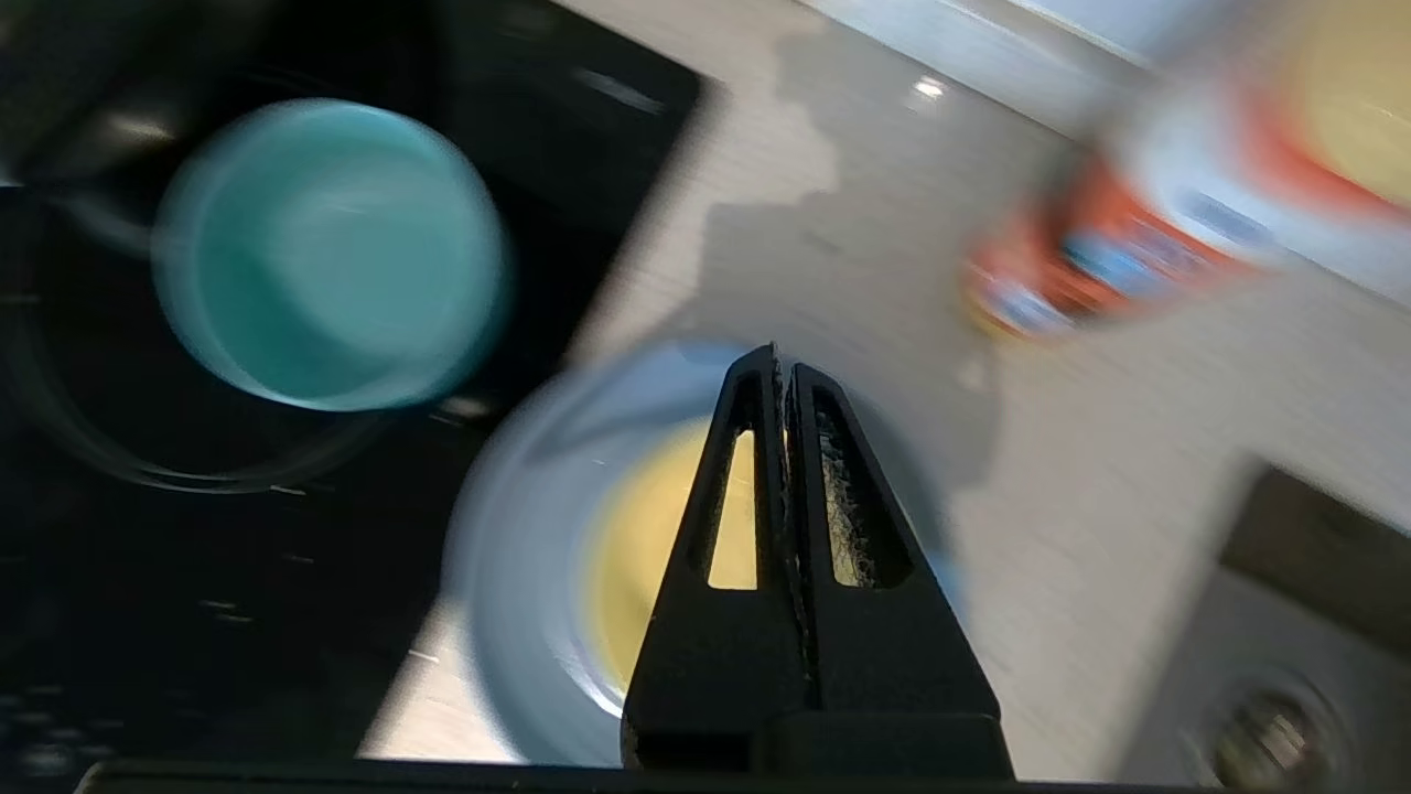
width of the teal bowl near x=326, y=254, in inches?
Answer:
I'd put it at 4.4 in.
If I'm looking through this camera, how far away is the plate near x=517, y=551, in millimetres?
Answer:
It's about 293 mm away.
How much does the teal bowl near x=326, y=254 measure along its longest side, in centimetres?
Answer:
15.8 cm or so.
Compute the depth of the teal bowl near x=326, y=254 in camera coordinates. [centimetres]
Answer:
It's about 28.9 cm away.
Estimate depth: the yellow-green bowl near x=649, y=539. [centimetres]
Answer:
28.9 cm.
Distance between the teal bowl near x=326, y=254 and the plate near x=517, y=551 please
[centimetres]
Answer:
That's roughly 14.3 cm.
